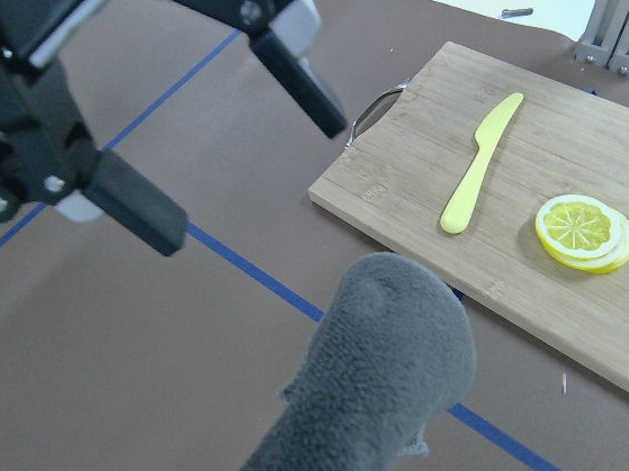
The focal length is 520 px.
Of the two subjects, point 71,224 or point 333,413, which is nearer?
point 333,413

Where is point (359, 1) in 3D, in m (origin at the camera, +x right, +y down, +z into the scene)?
(0.056, -0.293, 0.646)

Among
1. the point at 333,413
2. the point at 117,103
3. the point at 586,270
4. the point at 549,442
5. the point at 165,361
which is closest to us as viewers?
the point at 333,413

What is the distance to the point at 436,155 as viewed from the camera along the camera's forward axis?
485mm

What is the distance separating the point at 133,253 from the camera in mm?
493

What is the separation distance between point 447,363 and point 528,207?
285mm

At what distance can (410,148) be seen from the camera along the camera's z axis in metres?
0.493

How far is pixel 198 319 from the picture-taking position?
0.447 m

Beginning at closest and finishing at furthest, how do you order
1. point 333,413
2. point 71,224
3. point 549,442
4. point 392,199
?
point 333,413
point 549,442
point 392,199
point 71,224

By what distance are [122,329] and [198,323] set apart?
69mm

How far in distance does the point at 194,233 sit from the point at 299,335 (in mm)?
150

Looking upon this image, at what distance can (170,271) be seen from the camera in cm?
47.6

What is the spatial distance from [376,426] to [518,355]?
0.840 feet

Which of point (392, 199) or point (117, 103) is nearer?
point (392, 199)

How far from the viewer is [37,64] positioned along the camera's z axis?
146 mm

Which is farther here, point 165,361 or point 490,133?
point 490,133

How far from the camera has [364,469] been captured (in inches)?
6.67

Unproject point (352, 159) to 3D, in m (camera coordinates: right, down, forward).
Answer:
(0.036, -0.073, 0.496)

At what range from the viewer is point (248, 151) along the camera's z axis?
0.540 metres

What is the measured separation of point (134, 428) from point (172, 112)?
344mm

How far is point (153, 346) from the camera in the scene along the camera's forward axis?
1.442 ft

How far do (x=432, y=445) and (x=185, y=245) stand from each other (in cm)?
27.4

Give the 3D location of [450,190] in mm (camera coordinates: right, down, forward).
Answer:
(120, -40, 462)
